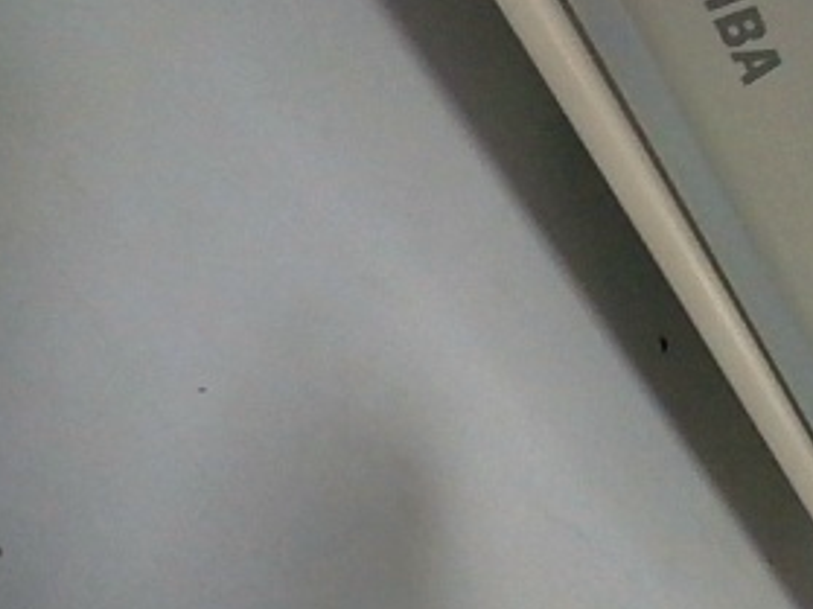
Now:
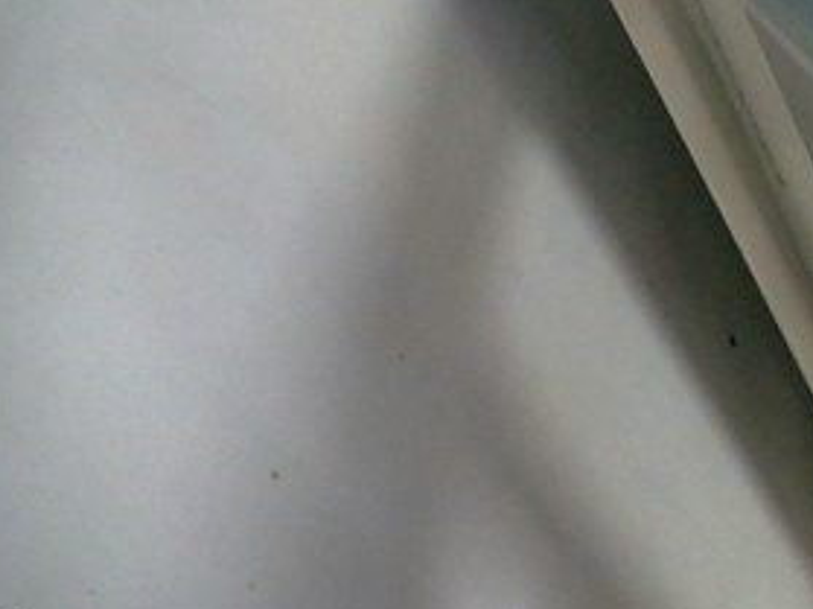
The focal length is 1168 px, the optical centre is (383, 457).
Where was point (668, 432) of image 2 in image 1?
[586, 449]
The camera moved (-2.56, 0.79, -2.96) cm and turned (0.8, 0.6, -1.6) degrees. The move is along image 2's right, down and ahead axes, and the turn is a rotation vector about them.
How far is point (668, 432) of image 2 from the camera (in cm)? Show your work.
In image 1: (586, 449)
Lens distortion: small
With the camera's turn undone = (586, 449) rotated by (-0.8, -0.6, 1.6) degrees = (573, 471)
Shift in x = 573 - 668 = -95 px
Pixels from centre = 573 - 383 = 190 px
Depth = (focal length * move right - pixels from centre * move ahead) / shift = (1168 * (-2.56) - 190 * (-2.96)) / (-95) = (-2990.08 - (-562.4)) / (-95) = -2427.68 / (-95) = 25.6 cm
